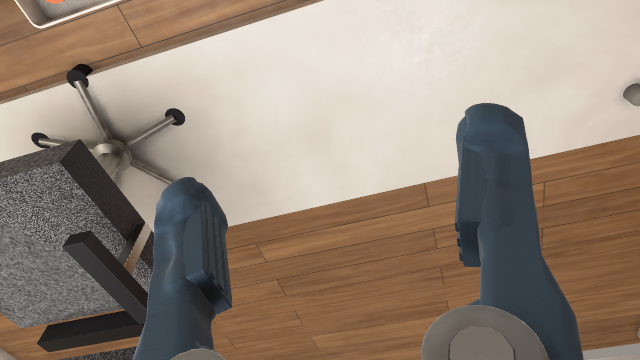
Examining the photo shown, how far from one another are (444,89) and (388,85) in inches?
6.99

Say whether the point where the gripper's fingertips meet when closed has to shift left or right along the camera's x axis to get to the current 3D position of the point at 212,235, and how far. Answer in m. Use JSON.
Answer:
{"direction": "left", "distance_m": 0.033}

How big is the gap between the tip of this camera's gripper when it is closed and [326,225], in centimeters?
160.0

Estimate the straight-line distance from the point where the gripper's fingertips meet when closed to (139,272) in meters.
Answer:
1.060

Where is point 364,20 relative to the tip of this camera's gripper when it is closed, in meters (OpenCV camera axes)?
(0.122, -0.448, 1.023)

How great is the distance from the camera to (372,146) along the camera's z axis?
1.406m

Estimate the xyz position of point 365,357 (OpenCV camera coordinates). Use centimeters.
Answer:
(26.6, 103.6, 236.4)

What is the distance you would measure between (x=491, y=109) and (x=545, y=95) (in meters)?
1.382

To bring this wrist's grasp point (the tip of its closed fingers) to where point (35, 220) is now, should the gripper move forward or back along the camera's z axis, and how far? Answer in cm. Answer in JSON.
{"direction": "forward", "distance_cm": 81.0}

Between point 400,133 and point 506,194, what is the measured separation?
51.89 inches

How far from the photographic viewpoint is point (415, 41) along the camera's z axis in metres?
1.181

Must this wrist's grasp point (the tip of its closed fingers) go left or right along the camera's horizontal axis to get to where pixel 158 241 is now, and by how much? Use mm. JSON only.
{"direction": "left", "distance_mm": 47}

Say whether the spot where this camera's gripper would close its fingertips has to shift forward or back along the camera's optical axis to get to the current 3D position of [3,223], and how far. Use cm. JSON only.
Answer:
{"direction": "forward", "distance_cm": 81.7}

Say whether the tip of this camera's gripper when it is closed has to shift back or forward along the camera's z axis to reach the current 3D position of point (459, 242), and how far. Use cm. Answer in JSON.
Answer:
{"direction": "back", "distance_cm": 3.5}

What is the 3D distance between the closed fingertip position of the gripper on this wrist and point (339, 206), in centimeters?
152.8

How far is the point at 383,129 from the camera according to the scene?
136.4cm

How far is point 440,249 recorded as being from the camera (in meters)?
1.795

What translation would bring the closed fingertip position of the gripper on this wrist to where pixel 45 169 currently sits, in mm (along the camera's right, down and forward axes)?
(-574, -19, 719)

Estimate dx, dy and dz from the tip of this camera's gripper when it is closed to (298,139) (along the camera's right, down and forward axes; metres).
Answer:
(-0.077, -0.136, 1.268)

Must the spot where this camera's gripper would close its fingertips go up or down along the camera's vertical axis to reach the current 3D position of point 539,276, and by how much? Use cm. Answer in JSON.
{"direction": "down", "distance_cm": 1.9}
